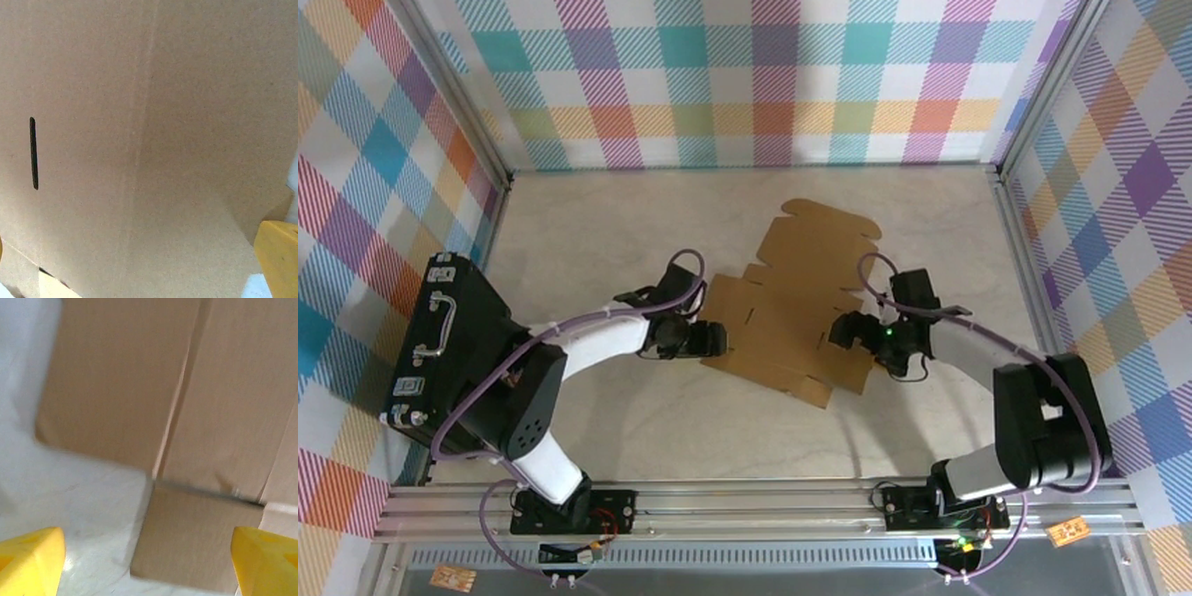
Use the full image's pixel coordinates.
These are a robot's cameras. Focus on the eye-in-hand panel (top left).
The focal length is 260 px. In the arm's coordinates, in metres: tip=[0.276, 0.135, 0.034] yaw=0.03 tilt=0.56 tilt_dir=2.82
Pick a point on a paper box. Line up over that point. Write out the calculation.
Paper box: at (147, 110)
Where the gripper would land: (156, 206)
Offset right in the picture ≈ -0.004 m
Offset up in the picture ≈ 0.041 m
Picture right, in the arm's axes = (cos(yaw), sin(yaw)) = (cos(0.03), sin(0.03)) = (1.000, 0.030)
Picture up, in the arm's axes = (-sin(yaw), cos(yaw)) = (-0.030, 1.000)
Move = offset right × picture right + offset up × picture up = -0.004 × (1.000, 0.030) + 0.041 × (-0.030, 1.000) = (-0.005, 0.041) m
New position = tip + move = (0.276, 0.135) + (-0.005, 0.041) = (0.271, 0.176) m
Distance to move = √((-0.005)² + 0.041²) = 0.041 m
Lined up already (within 0.02 m)? 0.041 ≥ 0.02, so no
